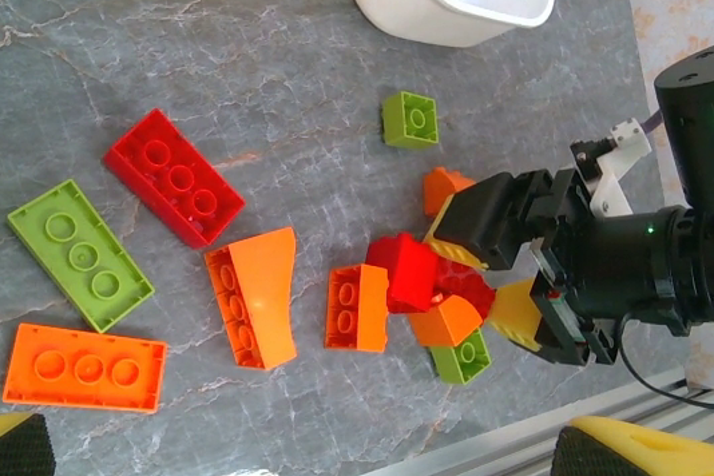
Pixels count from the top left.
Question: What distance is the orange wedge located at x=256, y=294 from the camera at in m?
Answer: Depth: 0.255 m.

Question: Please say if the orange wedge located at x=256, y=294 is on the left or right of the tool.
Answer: Left, no doubt.

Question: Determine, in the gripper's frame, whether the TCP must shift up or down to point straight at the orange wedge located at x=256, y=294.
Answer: Go down.

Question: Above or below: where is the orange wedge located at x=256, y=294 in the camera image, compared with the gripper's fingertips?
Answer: The orange wedge located at x=256, y=294 appears above the gripper's fingertips in the camera image.

